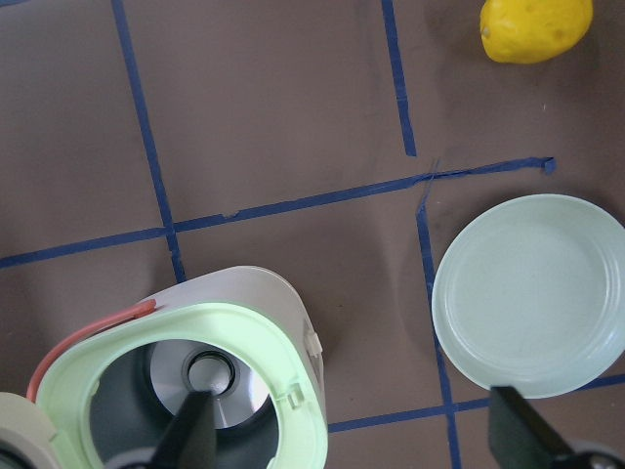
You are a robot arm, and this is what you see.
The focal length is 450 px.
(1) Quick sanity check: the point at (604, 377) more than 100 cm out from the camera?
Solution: no
